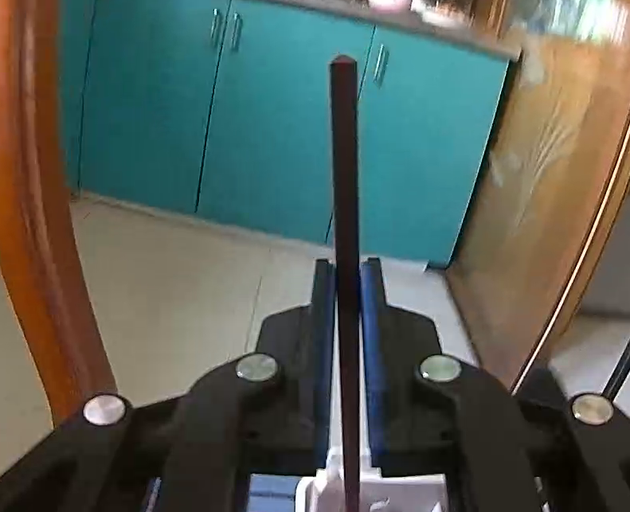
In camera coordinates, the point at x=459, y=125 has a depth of 138 centimeters.
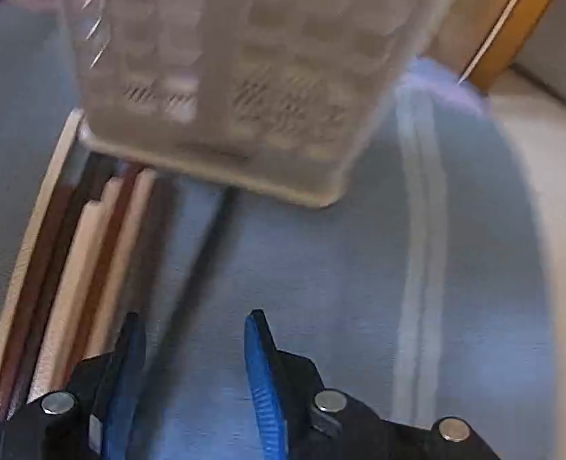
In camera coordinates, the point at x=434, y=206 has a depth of 19 centimeters.
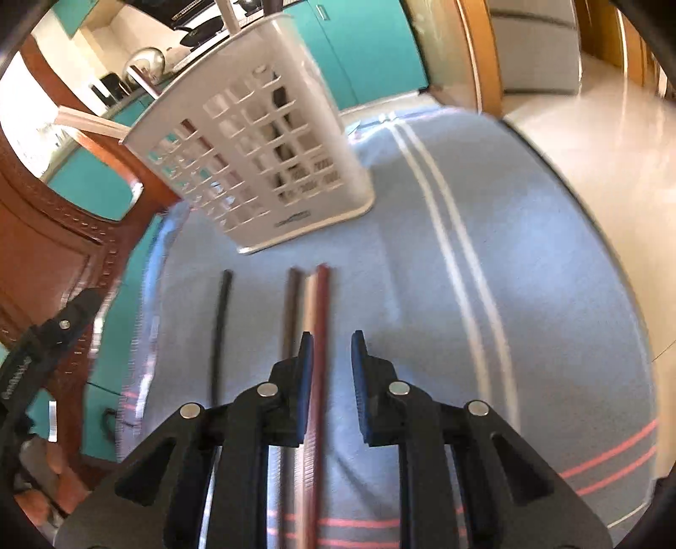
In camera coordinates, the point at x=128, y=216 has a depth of 24 centimeters.
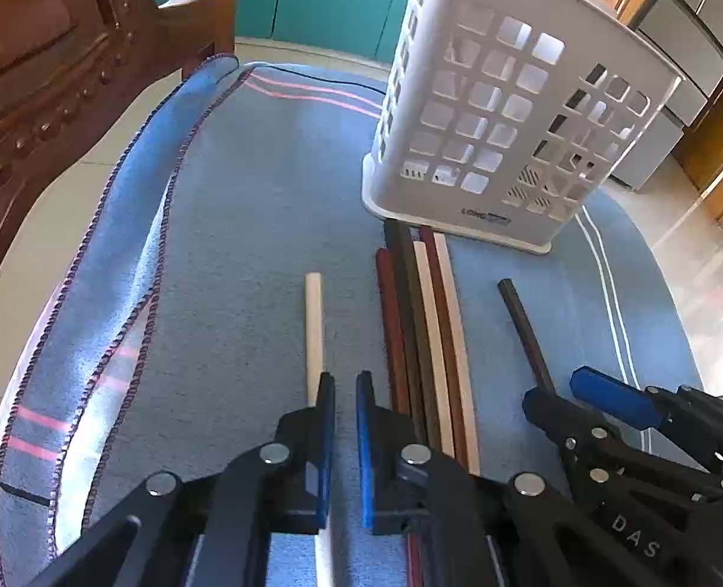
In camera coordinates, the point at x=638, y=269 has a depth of 25 centimeters.
